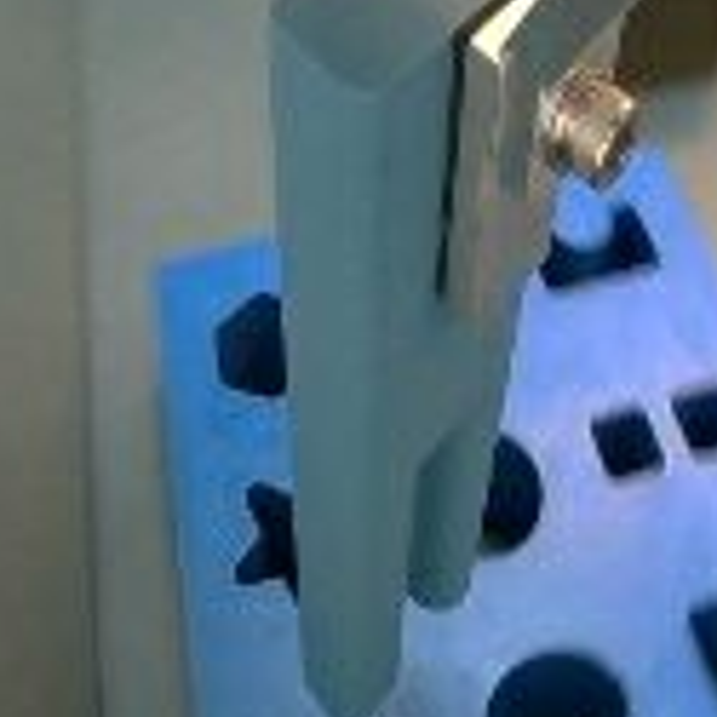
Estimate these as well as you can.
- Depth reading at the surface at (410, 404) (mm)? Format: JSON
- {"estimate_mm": 157}
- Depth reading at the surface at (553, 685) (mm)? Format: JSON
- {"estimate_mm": 299}
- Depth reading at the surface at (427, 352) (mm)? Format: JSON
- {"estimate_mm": 154}
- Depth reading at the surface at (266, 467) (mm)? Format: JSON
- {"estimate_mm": 326}
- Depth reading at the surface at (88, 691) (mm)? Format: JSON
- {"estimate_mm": 327}
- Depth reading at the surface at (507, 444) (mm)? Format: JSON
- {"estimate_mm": 333}
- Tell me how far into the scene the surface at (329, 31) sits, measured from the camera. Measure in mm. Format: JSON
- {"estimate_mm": 118}
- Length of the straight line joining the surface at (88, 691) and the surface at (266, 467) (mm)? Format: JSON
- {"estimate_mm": 90}
